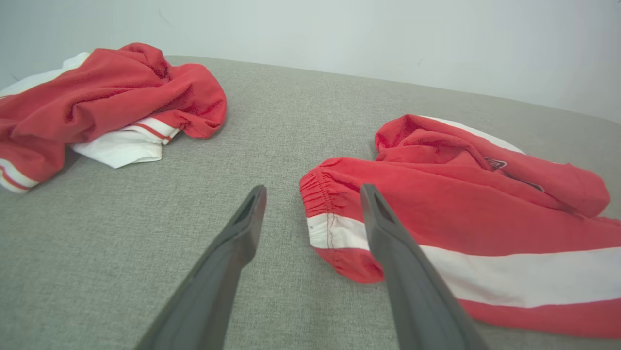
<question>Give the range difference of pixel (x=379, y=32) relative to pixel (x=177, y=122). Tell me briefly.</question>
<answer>The gap is 293 mm.</answer>
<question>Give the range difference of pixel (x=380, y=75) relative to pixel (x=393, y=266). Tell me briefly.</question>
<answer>The gap is 495 mm.</answer>
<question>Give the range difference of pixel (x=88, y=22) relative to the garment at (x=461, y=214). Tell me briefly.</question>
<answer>The gap is 347 mm.</answer>
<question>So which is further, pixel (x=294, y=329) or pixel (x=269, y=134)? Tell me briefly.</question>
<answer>Pixel (x=269, y=134), I'd say.</answer>
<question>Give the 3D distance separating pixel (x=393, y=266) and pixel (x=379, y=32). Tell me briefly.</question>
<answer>approx 580 mm</answer>
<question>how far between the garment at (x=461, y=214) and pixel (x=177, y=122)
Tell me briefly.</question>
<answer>approx 243 mm</answer>
